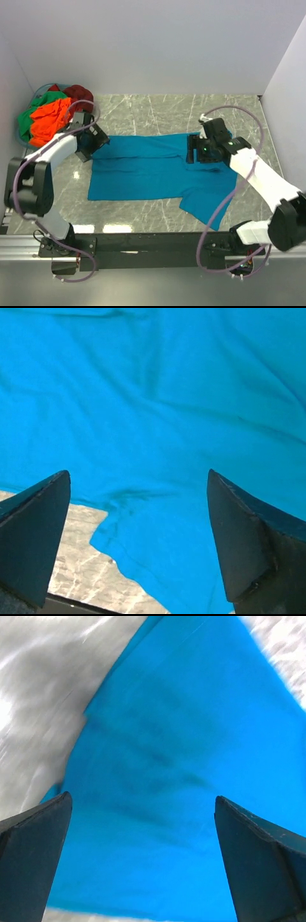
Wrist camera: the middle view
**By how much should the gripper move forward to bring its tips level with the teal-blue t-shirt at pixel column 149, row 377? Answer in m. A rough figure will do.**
0.13 meters

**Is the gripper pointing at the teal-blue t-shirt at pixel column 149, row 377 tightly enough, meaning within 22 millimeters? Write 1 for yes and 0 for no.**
0

